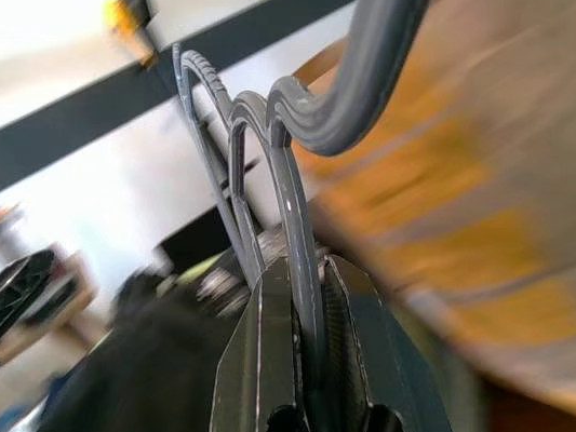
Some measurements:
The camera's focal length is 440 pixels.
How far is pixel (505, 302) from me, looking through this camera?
0.233 metres.
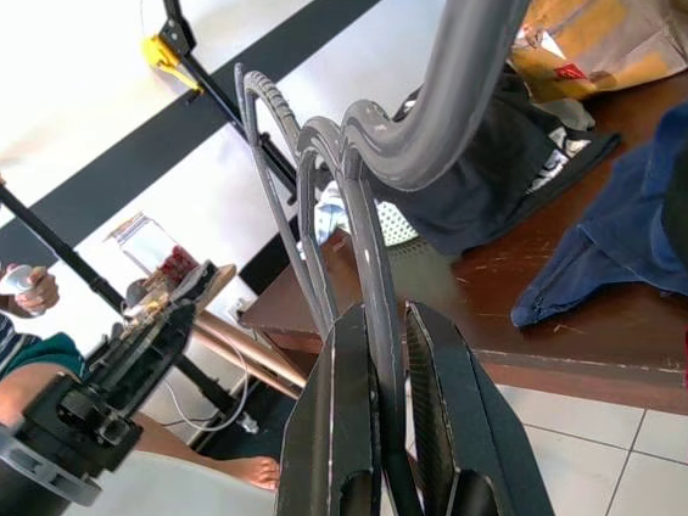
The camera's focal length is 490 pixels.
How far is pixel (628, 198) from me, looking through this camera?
0.388 metres.
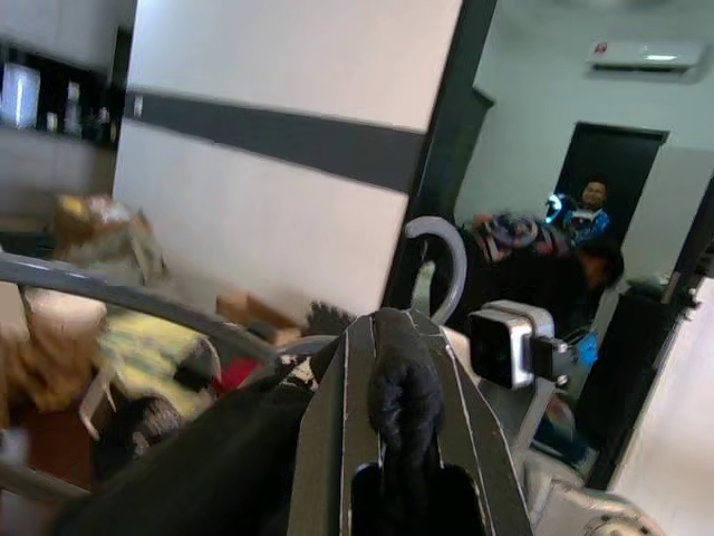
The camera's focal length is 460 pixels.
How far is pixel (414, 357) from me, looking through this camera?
0.074 metres.
